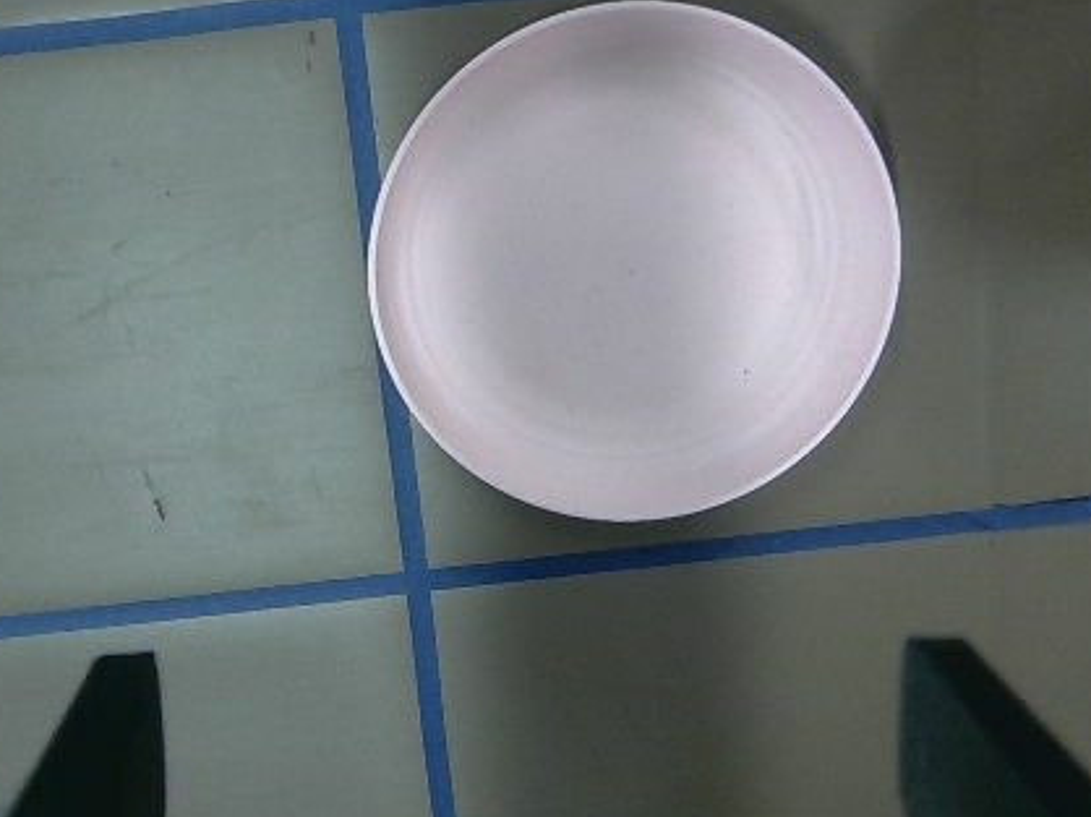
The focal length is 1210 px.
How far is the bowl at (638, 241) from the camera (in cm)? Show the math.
True span ≈ 19.9 cm
Opposite edges: (445, 450), (822, 74)
Span in pixels = √((822 − 445)² + (450 − 74)²) = 532 px
Distance from the camera = focal length × true span ÷ span in pixels = 1210 × 19.9 ÷ 532 = 45.3 cm
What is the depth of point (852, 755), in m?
0.527
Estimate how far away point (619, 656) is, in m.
0.516
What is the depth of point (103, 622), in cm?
51.1
